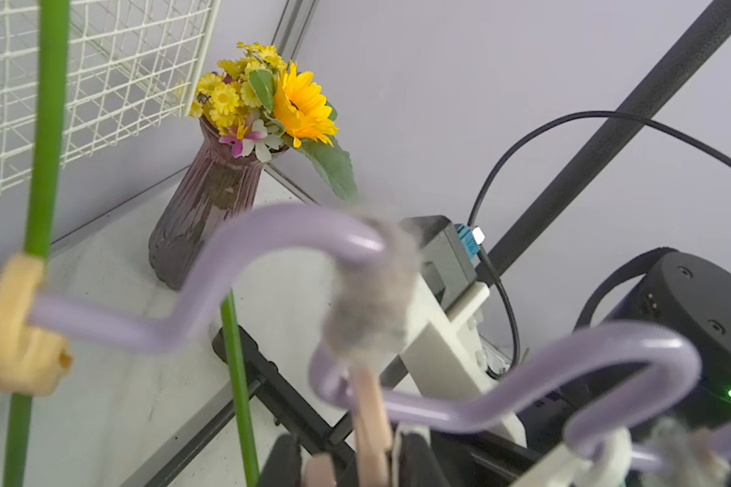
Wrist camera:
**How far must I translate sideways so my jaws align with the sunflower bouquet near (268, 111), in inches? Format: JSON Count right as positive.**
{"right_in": -2.7}

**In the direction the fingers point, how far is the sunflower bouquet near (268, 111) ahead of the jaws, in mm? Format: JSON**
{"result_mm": 311}

